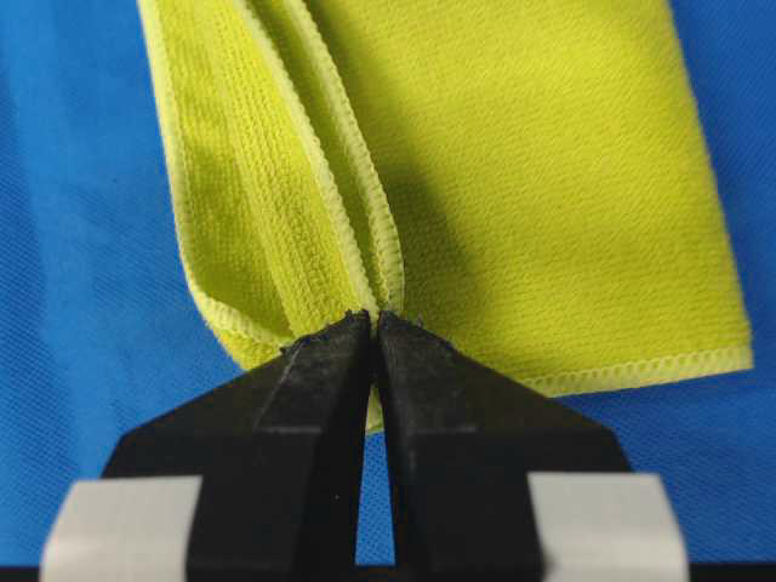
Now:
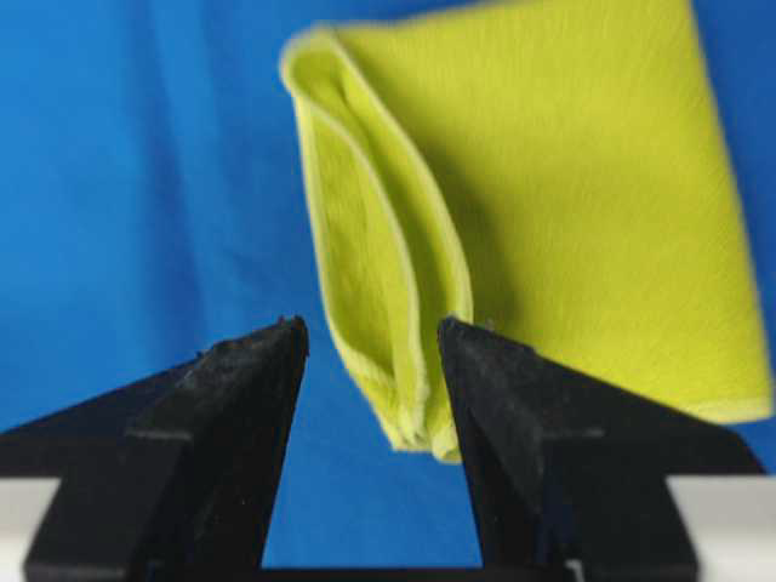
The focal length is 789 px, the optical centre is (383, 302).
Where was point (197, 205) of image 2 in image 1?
[27, 123]
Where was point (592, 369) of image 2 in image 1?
[520, 315]
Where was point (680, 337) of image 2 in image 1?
[632, 272]
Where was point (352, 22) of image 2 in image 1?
out of view
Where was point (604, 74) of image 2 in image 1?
out of view
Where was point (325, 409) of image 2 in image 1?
[193, 375]
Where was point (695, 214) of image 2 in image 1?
[650, 111]
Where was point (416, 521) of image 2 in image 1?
hidden
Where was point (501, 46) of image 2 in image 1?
out of view
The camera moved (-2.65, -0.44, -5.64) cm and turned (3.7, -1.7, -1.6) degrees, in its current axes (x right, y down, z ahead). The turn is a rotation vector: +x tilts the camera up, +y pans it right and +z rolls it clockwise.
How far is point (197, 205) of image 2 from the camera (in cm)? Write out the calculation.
Same point in image 1: (27, 123)
Lens distortion: small
Without the rotation = (27, 123) rotated by (-3.7, 1.7, 1.6) degrees = (63, 169)
Shift in x = 63 - 197 = -134 px
Pixels from centre = 63 - 383 = -320 px
Depth = (focal length × move right - pixels from centre × move ahead) / shift = (789 × (-2.65) - (-320) × (-5.64)) / (-134) = (-2090.85 - 1804.8) / (-134) = -3895.65 / (-134) = 29.1 cm
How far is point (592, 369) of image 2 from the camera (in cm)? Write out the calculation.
Same point in image 1: (520, 315)
Lens distortion: small
Without the rotation = (520, 315) rotated by (-3.7, 1.7, 1.6) degrees = (544, 370)
Shift in x = 544 - 592 = -48 px
Pixels from centre = 544 - 383 = 161 px
Depth = (focal length × move right - pixels from centre × move ahead) / shift = (789 × (-2.65) - 161 × (-5.64)) / (-48) = (-2090.85 - (-908.04)) / (-48) = -1182.81 / (-48) = 24.6 cm
